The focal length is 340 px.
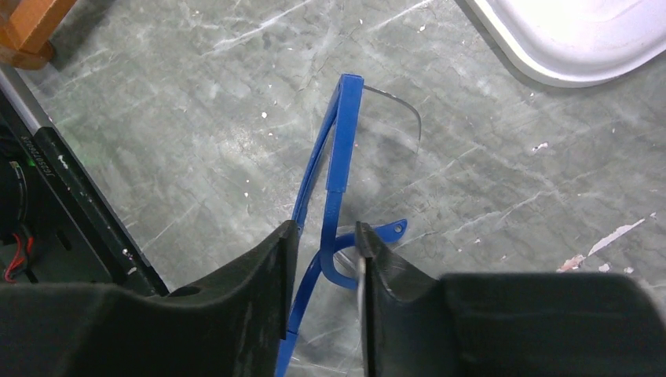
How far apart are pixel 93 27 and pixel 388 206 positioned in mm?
212

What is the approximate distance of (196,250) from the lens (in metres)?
0.200

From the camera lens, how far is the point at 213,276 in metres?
0.088

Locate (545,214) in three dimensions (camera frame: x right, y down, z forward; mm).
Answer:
(91, 12, 150)

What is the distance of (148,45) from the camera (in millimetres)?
199

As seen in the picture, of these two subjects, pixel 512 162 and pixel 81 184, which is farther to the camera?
pixel 81 184

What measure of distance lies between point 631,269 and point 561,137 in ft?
0.204

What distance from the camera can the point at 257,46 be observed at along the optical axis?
0.594 ft

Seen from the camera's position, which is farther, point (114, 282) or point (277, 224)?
point (114, 282)

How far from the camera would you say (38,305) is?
3.3 cm

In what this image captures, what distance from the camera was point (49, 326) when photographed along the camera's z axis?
3.2cm

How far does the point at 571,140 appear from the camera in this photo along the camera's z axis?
5.73 inches

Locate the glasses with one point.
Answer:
[338,158]

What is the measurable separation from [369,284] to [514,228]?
10.2 cm

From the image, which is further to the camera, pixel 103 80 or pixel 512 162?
pixel 103 80

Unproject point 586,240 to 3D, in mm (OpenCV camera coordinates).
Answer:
(107, 23, 146)

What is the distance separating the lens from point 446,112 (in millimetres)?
158

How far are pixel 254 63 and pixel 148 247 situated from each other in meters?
0.129
